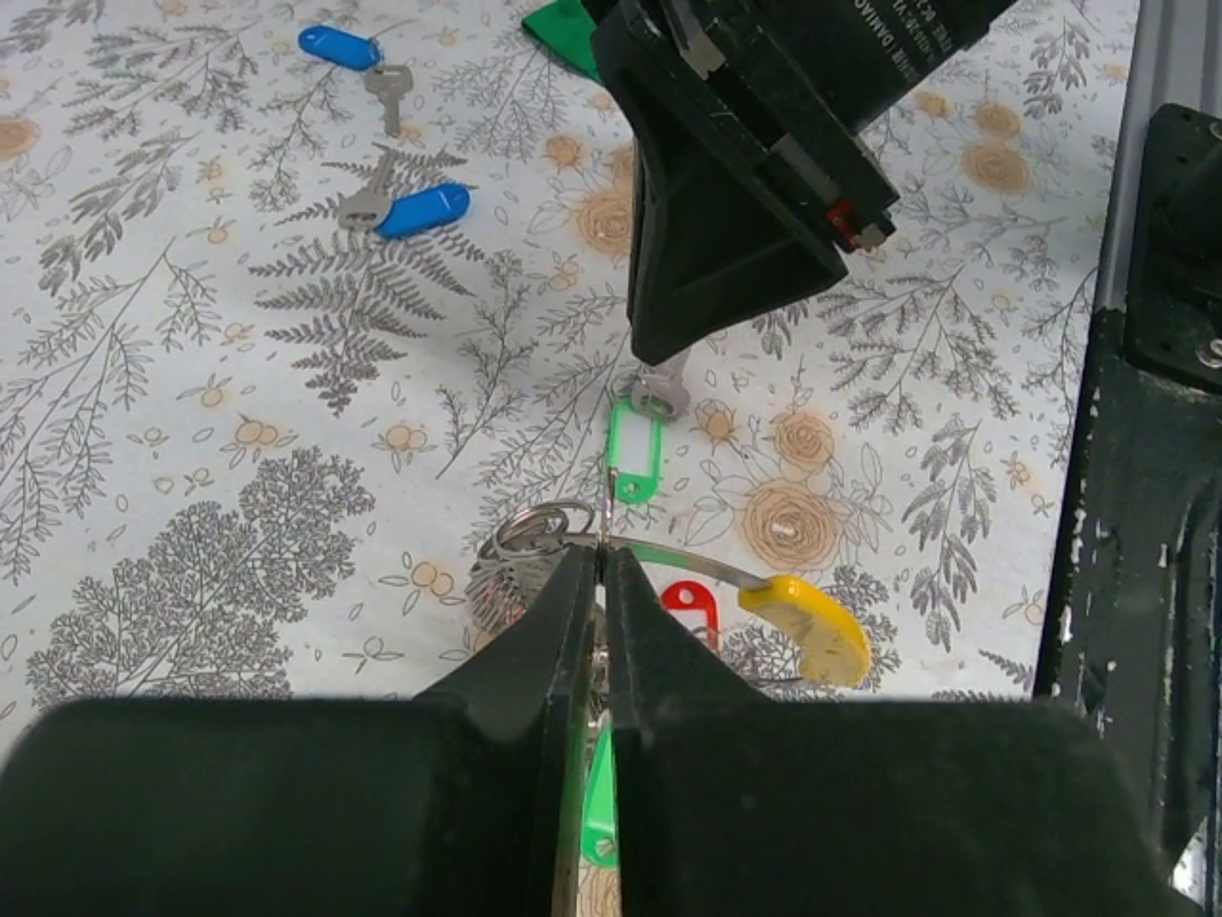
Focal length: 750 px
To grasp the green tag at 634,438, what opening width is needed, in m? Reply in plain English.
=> The green tag at 634,438 is roughly 0.022 m across.
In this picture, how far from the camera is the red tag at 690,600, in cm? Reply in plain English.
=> The red tag at 690,600 sits 28.5 cm from the camera.
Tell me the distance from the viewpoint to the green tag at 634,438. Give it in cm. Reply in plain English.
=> The range from the camera to the green tag at 634,438 is 31.3 cm.
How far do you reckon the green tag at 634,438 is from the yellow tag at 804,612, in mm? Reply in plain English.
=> A string stretched from the green tag at 634,438 to the yellow tag at 804,612 would measure 164 mm.
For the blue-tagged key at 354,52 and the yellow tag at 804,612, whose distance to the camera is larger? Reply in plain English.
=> Of the blue-tagged key at 354,52 and the yellow tag at 804,612, the more distant from the viewpoint is the blue-tagged key.
